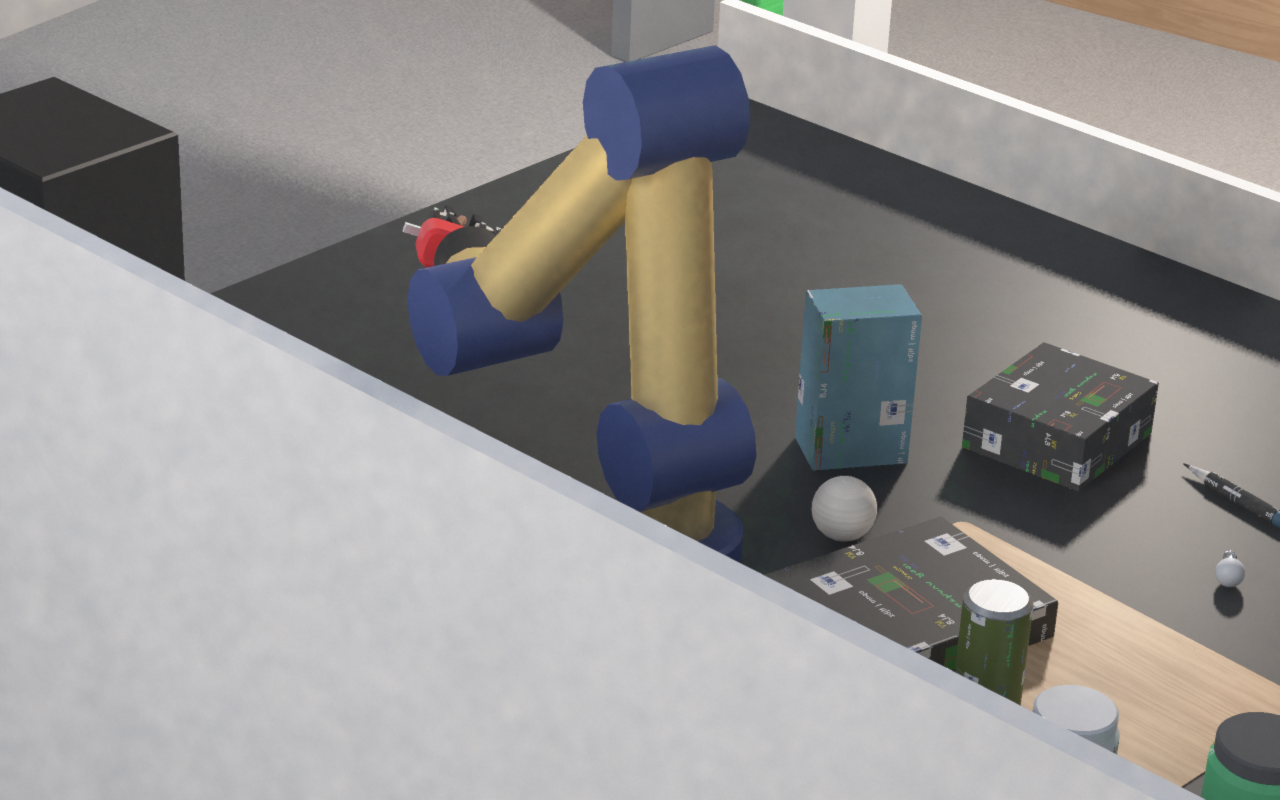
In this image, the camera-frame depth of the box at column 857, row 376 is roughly 8.2 feet.
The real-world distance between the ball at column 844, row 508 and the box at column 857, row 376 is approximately 0.5 feet.
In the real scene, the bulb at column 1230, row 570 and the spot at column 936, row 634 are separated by 1.0 feet, point to point.
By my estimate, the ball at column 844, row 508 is 7.9 feet from the camera.
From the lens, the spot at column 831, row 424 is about 8.3 feet away.
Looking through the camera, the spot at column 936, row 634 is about 7.4 feet away.
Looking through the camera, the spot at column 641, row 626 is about 6.0 feet away.
